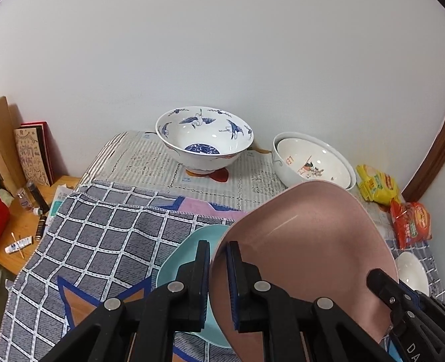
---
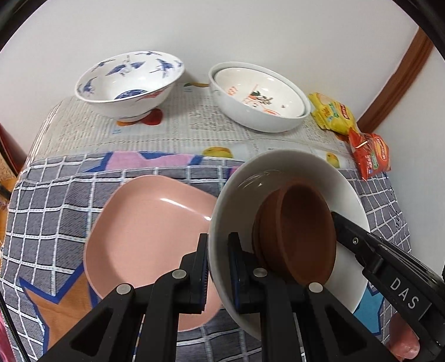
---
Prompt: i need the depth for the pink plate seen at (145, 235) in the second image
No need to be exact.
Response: Its depth is about 175 millimeters.

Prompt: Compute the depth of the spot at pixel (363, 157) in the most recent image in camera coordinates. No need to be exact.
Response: It's about 322 millimeters away.

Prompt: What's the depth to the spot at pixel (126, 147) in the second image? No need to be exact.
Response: Its depth is about 241 millimeters.

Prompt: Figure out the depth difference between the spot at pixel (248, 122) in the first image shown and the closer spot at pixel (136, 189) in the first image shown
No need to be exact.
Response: It's 134 millimeters deeper.

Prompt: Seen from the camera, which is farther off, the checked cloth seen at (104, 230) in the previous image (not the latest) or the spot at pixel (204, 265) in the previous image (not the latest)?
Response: The checked cloth seen at (104, 230) in the previous image (not the latest) is farther.

